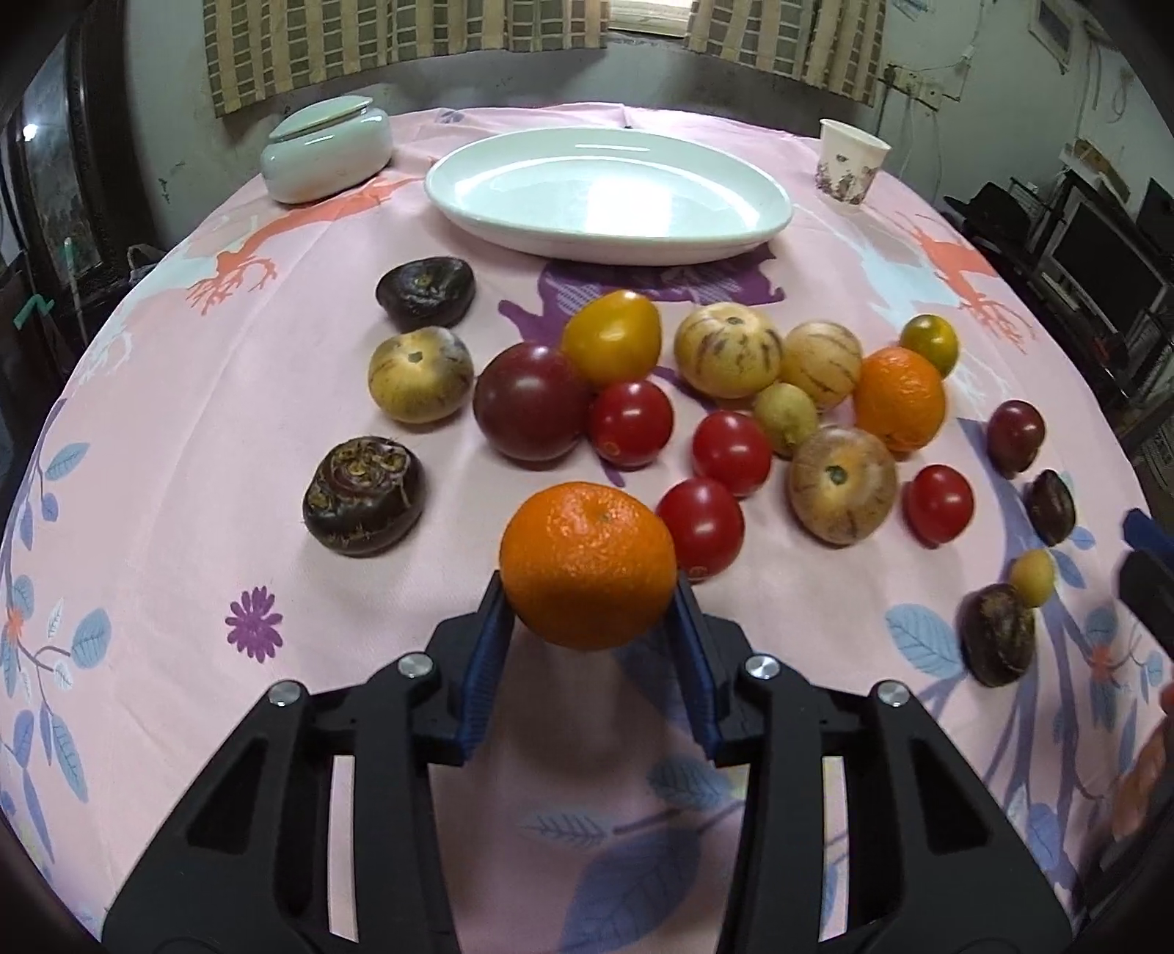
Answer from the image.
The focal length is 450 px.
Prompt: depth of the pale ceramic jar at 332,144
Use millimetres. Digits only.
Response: 275

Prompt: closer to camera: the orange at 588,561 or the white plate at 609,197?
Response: orange

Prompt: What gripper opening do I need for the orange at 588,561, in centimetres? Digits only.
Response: 4.3

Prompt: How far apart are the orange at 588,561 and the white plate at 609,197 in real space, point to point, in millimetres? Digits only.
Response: 288

